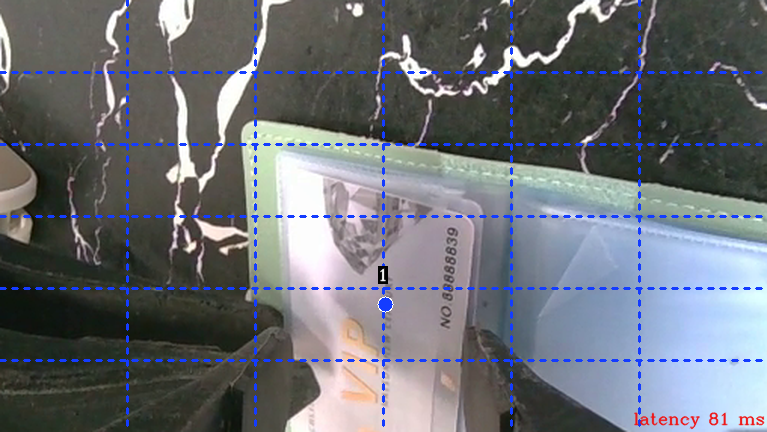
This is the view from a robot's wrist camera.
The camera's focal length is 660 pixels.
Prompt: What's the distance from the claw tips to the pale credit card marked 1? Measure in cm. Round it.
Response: 2 centimeters

